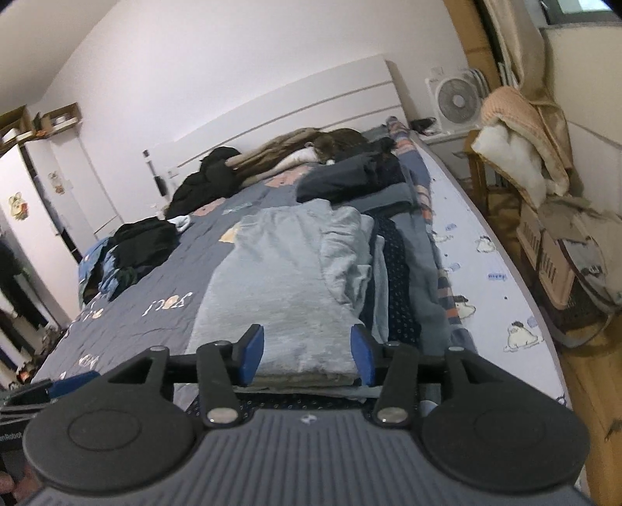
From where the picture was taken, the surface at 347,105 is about 1489 mm away.
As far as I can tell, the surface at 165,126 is 1799 mm from the camera.
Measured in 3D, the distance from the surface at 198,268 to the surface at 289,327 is 527 mm.
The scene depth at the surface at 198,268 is 722 mm.
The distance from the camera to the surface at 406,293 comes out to 410 mm.
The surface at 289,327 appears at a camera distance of 274 mm.
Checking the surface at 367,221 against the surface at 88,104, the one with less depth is the surface at 367,221.
